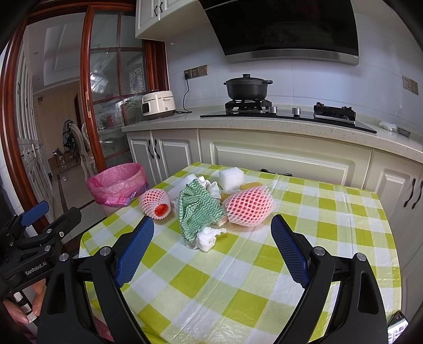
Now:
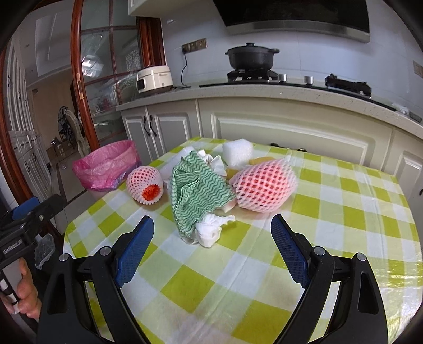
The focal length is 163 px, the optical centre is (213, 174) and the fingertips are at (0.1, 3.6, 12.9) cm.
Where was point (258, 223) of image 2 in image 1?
[244, 234]
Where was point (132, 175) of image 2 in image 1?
[145, 195]
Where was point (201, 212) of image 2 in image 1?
[201, 225]
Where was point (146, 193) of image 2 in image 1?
[157, 210]
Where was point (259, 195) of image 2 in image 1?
[244, 213]
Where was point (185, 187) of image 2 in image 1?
[189, 206]
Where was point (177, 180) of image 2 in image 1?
[183, 201]
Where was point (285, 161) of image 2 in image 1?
[267, 187]
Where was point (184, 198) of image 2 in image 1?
[188, 215]
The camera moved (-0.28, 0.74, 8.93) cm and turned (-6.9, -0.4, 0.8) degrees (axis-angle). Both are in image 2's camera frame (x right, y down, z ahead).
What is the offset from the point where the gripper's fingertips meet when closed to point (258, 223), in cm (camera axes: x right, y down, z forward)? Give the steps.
Same point in image 1: (244, 234)
Lens distortion: small
Without the rotation = (244, 234) rotated by (6.9, 0.4, -0.8) degrees = (245, 212)
Parallax in x = 245 - 258 = -13 px
Pixels from centre = 245 - 213 = 32 px
Depth = (focal length * move right - pixels from centre * move ahead) / parallax = (163 * (-0.28) - 32 * 8.93) / (-13) = (-45.64 - 285.76) / (-13) = -331.4 / (-13) = 25.5 cm
Right of the camera ~ 7.5 cm
Down from the camera ~ 8.1 cm
Offset = (right, down, depth) - fingertips = (7.5, 8.1, 25.5) - (0.1, 3.6, 12.9) = (7.4, 4.5, 12.6) cm
Is that point where the fingertips would close? no
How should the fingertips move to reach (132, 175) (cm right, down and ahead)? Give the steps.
Same point in image 1: (145, 195)
Lens distortion: too large to triangulate
Depth ~ 31.7 cm
Right of the camera ~ -17.2 cm
Down from the camera ~ 0.2 cm
Offset = (right, down, depth) - fingertips = (-17.2, 0.2, 31.7) - (0.1, 3.6, 12.9) = (-17.3, -3.4, 18.8) cm
Is that point where the fingertips would close? no
